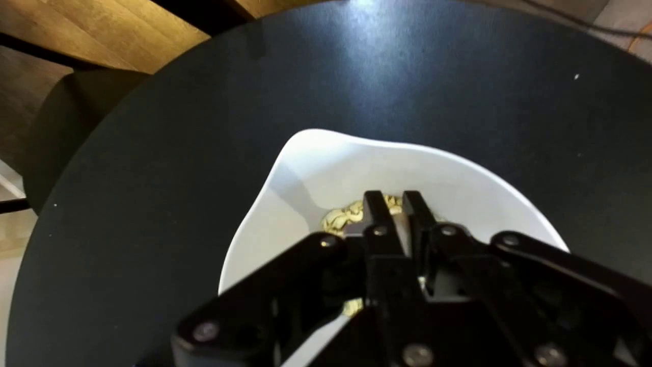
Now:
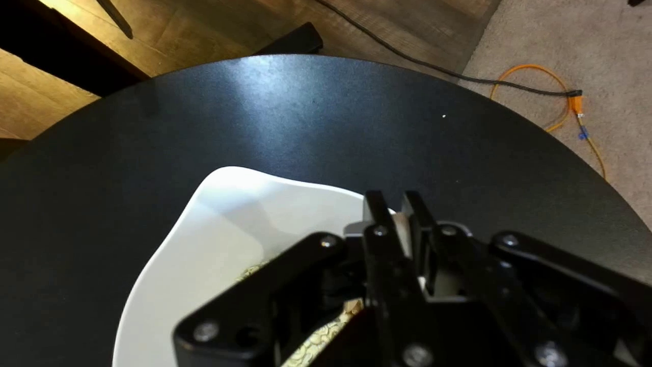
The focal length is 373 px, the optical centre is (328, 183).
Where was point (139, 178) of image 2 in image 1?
[243, 119]
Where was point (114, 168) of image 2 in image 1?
[221, 108]
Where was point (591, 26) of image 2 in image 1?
out of view
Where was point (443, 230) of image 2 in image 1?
on the gripper
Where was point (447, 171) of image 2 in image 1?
[570, 140]
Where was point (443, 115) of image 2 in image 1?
[575, 75]
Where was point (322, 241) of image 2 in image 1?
on the gripper
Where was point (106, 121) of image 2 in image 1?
[216, 60]
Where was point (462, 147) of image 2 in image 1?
[593, 115]
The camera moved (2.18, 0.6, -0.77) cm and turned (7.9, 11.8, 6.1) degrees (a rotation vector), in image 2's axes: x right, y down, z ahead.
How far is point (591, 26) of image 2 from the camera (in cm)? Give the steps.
In image 1: out of view, so can't triangulate
Estimated depth ≈ 135.1 cm
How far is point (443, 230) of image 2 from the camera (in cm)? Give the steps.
In image 1: it moves with the camera, so can't triangulate
Estimated depth ≈ 12.9 cm
